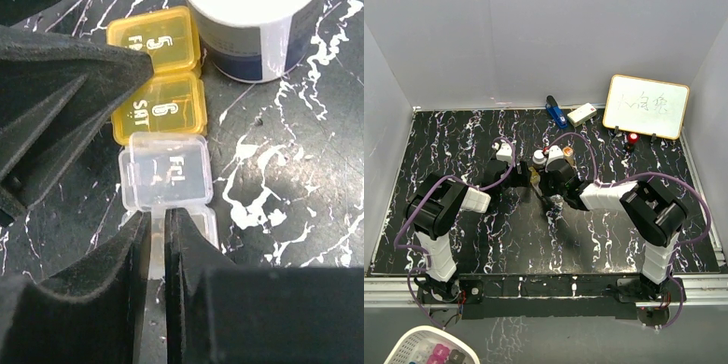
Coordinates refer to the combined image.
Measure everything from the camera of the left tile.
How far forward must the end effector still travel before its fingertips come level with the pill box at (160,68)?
Roughly 54 mm.
